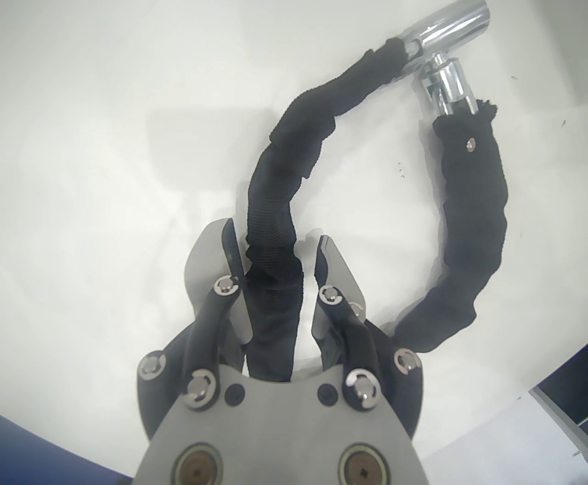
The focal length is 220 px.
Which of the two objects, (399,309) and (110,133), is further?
(399,309)

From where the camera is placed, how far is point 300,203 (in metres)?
0.126

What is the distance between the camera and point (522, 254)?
0.142 meters

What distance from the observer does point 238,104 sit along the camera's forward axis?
0.349ft

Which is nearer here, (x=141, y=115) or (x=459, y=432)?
(x=141, y=115)

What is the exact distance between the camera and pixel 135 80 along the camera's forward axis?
0.330 ft

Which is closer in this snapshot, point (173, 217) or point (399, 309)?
point (173, 217)

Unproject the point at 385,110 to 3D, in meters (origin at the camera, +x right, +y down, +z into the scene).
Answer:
(0.051, -0.067, 0.109)

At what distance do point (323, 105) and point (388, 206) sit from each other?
0.222 feet

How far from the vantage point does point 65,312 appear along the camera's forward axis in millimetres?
153

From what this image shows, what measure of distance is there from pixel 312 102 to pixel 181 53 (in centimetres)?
6.7

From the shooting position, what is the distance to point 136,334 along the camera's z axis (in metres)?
0.162

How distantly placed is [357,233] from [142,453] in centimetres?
34.6

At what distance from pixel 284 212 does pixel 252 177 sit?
0.078ft

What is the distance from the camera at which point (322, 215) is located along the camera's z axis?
0.129 m

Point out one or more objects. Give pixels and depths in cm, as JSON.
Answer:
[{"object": "lock", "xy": [473, 197], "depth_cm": 11.1}]

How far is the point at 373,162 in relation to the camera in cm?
11.8

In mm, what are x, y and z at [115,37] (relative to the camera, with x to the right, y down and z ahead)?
(-80, -97, 93)
